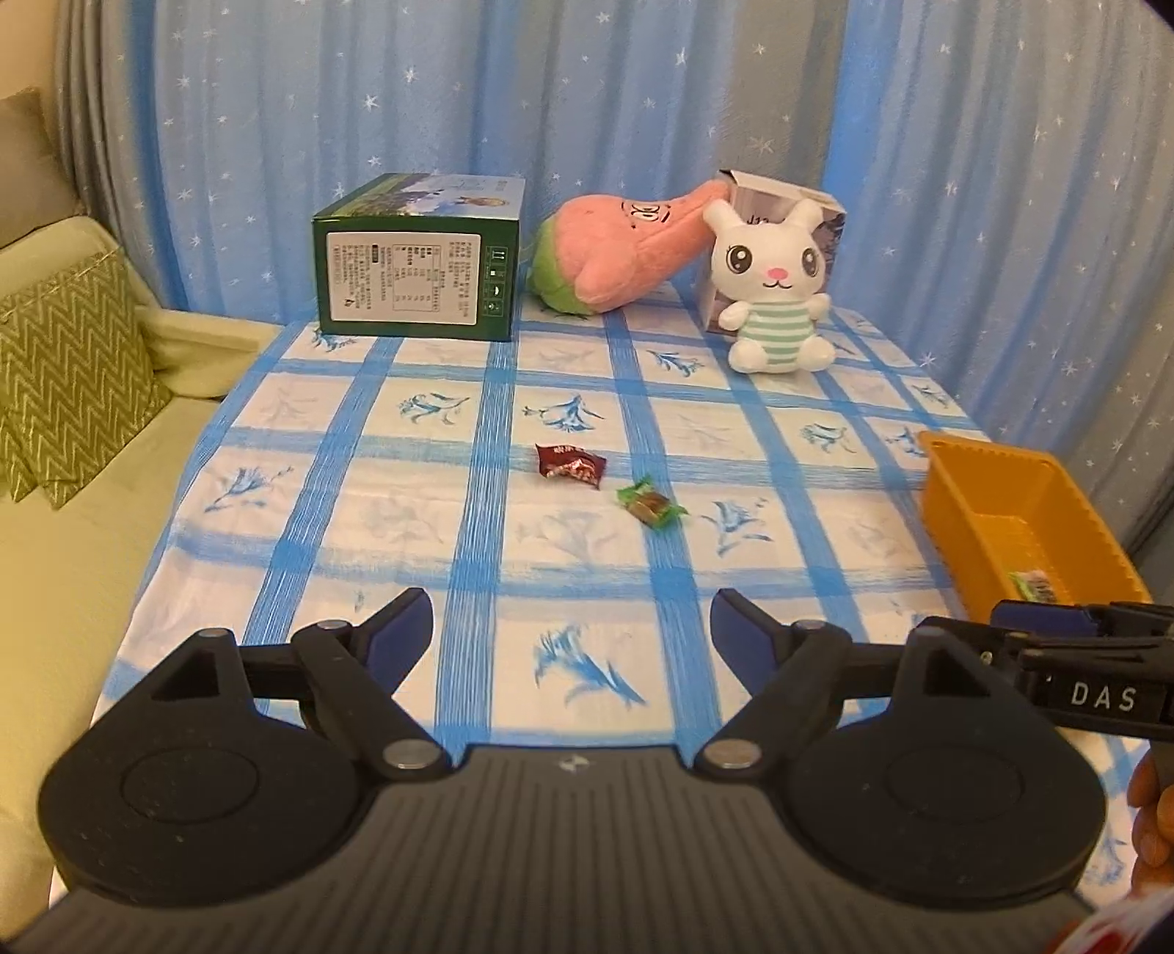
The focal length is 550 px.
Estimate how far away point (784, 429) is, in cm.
48.4
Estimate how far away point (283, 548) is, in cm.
31.6
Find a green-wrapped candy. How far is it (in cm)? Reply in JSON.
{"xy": [650, 503], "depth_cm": 37.5}
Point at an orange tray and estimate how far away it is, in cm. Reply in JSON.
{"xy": [1021, 499], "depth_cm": 41.6}
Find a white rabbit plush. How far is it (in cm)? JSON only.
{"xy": [775, 293], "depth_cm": 51.1}
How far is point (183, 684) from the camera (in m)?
0.069
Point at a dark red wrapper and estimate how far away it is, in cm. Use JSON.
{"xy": [571, 464], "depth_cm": 39.5}
